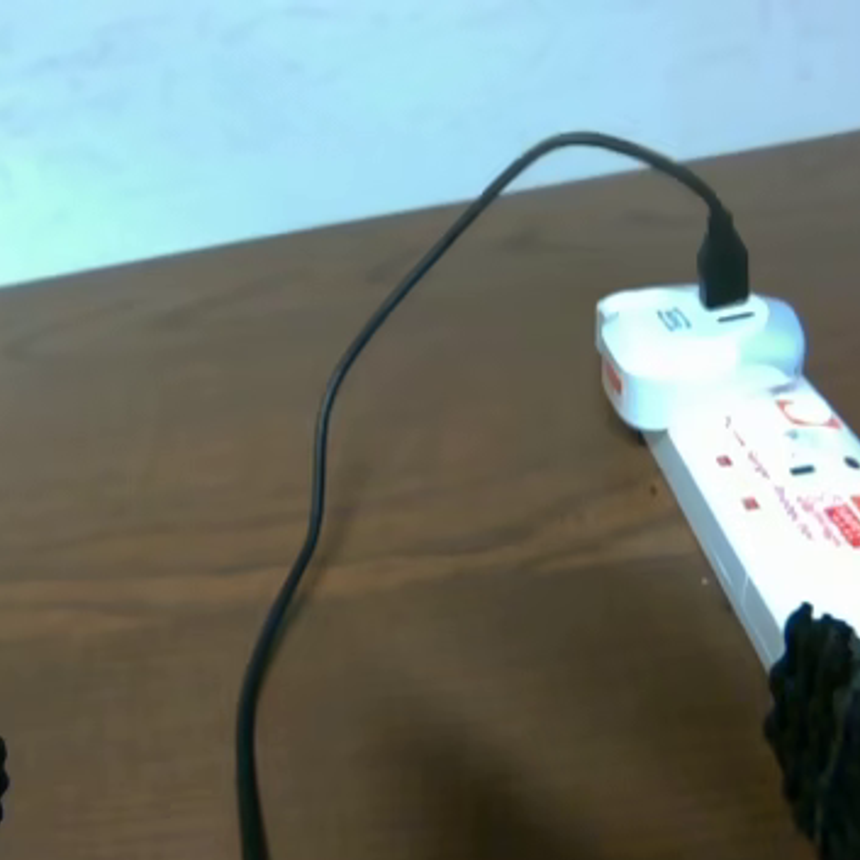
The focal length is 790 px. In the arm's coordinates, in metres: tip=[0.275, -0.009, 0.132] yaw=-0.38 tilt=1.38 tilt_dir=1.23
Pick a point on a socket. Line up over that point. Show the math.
Socket: at (795, 476)
Going straight down, the gripper lands: below the picture
Offset right in the picture ≈ 0.132 m
Offset up in the picture ≈ 0.155 m
Picture right, in the arm's axes = (cos(yaw), sin(yaw)) = (cos(-0.38), sin(-0.38)) = (0.929, -0.371)
Picture up, in the arm's axes = (-sin(yaw), cos(yaw)) = (0.371, 0.929)
Move = offset right × picture right + offset up × picture up = 0.132 × (0.929, -0.371) + 0.155 × (0.371, 0.929) = (0.180, 0.095) m
New position = tip + move = (0.275, -0.009) + (0.180, 0.095) = (0.455, 0.086) m
Distance to move = √(0.180² + 0.095²) = 0.204 m
Lined up before moving (within 0.02 m)? 0.204 ≥ 0.02, so no
